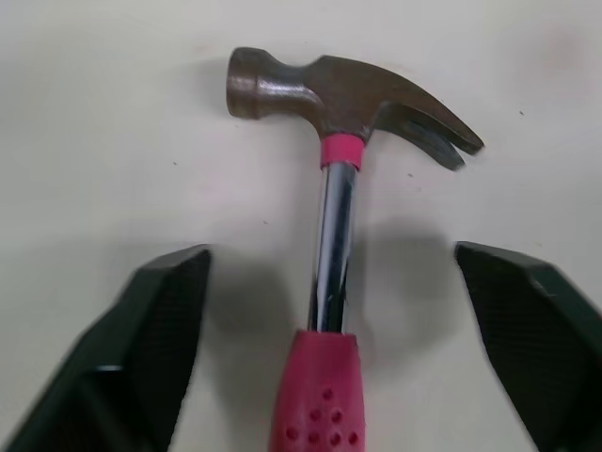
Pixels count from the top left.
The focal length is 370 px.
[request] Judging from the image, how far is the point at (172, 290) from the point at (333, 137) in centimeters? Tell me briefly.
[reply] About 5.7 cm.
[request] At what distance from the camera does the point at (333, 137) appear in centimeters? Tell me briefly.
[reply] Roughly 10.0 cm from the viewpoint.
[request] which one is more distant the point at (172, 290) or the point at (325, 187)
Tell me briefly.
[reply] The point at (325, 187), by depth.
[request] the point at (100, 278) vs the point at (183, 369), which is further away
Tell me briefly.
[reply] Probably the point at (100, 278).
